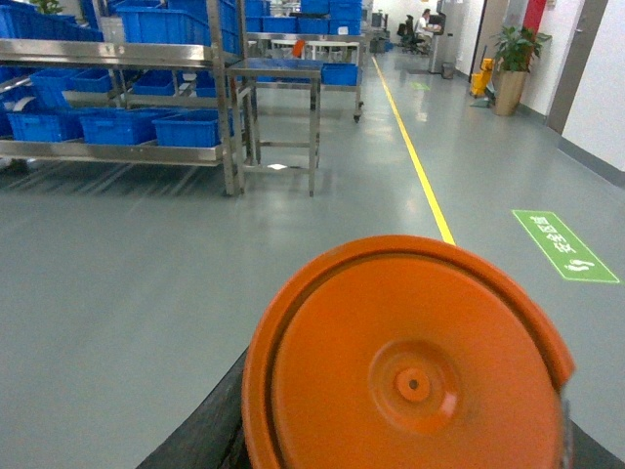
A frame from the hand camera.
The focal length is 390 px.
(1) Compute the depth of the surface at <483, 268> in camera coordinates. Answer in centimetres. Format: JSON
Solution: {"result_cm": 7.0}
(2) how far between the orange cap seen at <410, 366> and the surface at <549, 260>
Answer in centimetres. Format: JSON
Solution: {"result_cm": 229.5}
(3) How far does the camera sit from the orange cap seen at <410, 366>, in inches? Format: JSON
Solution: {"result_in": 2.8}
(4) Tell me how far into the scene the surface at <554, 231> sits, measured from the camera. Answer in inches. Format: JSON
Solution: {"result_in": 91.4}
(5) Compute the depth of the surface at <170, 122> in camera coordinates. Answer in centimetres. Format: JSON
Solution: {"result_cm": 225.9}
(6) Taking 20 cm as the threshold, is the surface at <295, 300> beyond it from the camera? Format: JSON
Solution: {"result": false}
